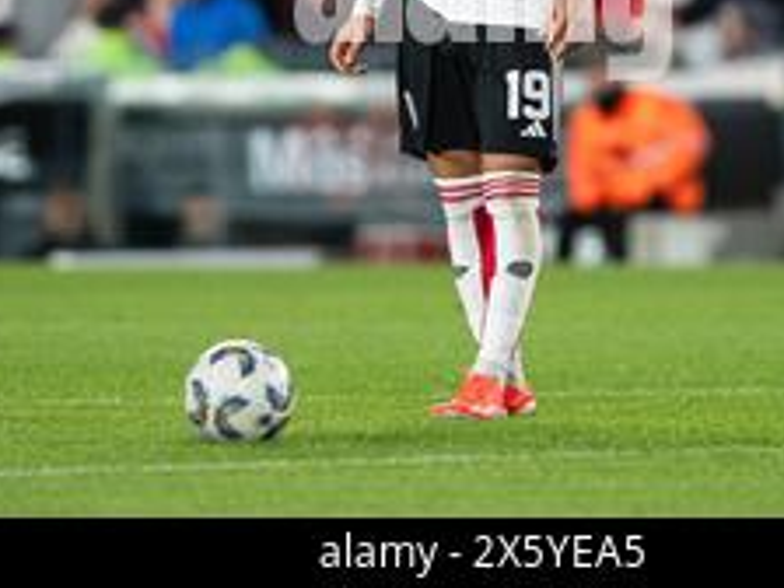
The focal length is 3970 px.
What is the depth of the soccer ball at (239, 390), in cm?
1130.5
